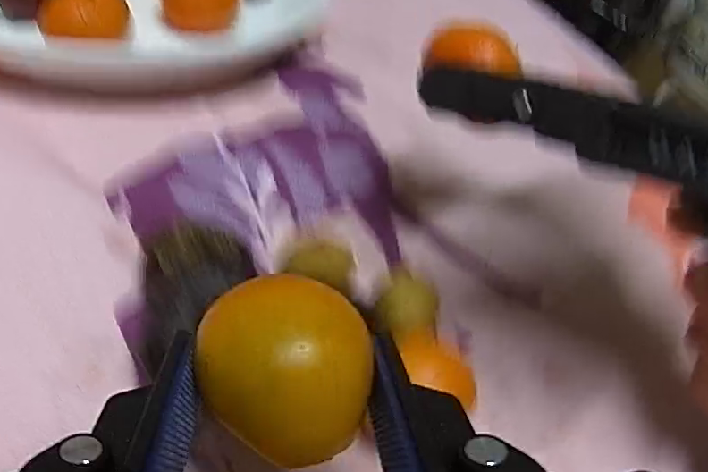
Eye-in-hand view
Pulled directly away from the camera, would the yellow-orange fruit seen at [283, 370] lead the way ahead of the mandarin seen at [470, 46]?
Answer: No.
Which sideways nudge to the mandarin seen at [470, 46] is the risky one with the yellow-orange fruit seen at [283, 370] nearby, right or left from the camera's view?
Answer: Left.
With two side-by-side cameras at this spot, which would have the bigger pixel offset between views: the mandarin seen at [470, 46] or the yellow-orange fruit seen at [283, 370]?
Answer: The yellow-orange fruit.
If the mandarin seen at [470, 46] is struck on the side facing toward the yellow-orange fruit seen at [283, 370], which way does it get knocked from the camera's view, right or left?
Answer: Right.
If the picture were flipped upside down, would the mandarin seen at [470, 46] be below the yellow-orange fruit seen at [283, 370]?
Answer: Yes.
